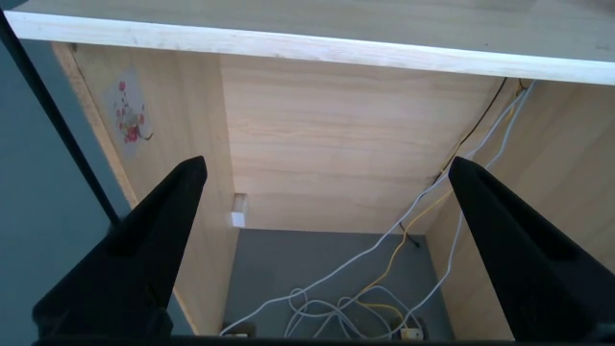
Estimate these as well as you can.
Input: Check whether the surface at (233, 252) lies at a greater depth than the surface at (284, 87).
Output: yes
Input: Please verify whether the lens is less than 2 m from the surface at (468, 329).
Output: yes
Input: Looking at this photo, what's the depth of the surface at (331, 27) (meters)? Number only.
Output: 0.243
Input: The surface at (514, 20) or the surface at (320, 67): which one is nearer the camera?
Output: surface at (514, 20)
